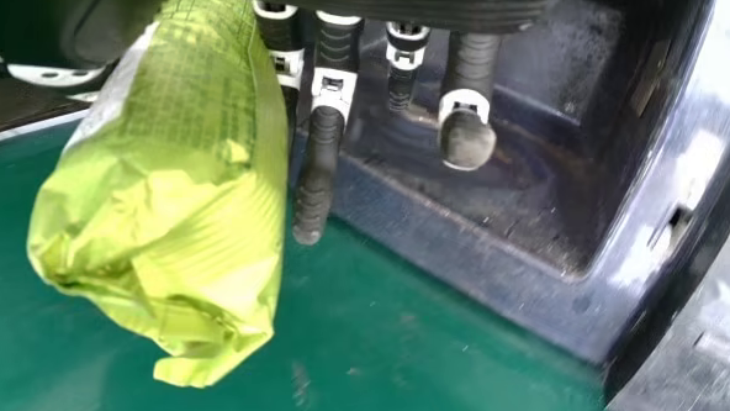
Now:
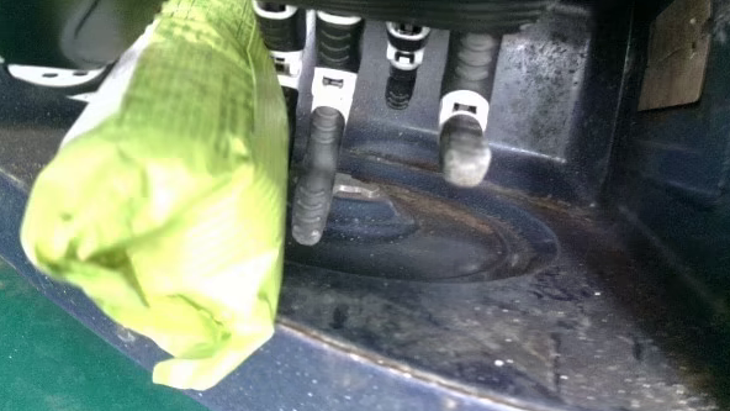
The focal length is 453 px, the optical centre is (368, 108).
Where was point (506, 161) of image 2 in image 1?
[536, 115]
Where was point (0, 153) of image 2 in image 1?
hidden
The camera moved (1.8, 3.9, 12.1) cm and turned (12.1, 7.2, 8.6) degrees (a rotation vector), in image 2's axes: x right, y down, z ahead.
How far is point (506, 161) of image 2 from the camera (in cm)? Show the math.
In image 1: (536, 115)
Lens distortion: too large to triangulate
Estimated depth ~ 34.5 cm
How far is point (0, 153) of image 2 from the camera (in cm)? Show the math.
In image 1: hidden, so can't triangulate
Estimated depth ~ 14.7 cm
